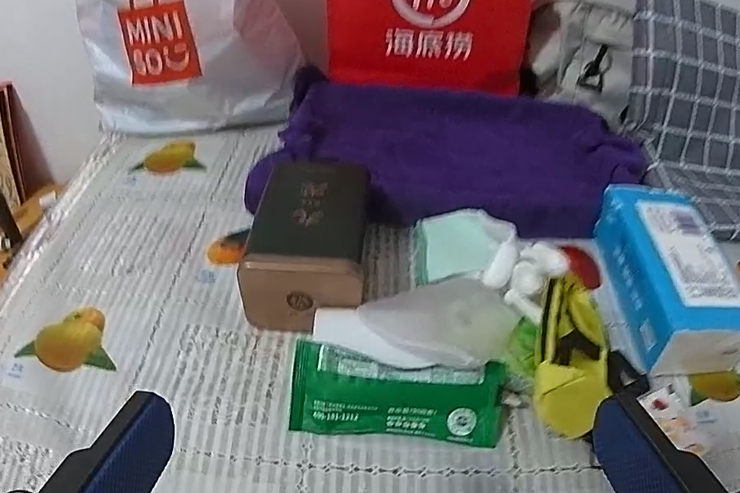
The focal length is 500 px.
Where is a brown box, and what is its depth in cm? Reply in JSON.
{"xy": [300, 265], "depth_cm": 30.7}
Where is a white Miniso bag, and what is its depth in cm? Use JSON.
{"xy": [190, 47], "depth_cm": 44.0}
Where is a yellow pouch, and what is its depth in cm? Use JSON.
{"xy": [573, 340], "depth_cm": 28.2}
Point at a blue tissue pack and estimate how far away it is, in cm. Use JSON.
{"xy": [691, 321], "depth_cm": 29.0}
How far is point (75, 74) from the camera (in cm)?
64.1
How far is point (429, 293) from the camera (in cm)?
33.0
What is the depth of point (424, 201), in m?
0.414
